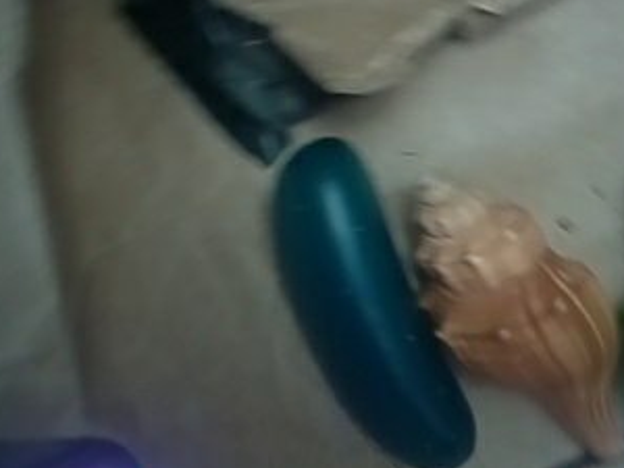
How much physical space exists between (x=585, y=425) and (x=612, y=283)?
3.2cm

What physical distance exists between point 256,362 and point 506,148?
0.072m

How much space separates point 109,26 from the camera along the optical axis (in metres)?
0.150

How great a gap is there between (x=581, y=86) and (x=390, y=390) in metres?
0.075

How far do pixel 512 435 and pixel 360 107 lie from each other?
0.273 ft

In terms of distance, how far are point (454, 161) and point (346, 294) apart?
3.9 cm

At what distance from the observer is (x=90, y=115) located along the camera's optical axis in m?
0.152

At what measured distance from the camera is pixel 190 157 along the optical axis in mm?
151

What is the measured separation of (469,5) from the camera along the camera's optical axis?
12.9 cm

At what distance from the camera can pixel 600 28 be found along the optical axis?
137 millimetres

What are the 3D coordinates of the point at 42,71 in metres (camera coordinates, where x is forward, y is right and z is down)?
(0.153, -0.058, -0.035)

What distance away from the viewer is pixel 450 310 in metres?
0.133

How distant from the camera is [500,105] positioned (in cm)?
14.4

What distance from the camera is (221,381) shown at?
0.507ft

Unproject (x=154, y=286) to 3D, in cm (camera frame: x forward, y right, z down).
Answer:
(15.4, -3.5, 1.1)

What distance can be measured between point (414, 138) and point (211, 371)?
68mm

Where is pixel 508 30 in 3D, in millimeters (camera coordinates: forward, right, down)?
(140, 41, -43)

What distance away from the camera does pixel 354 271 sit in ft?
0.446
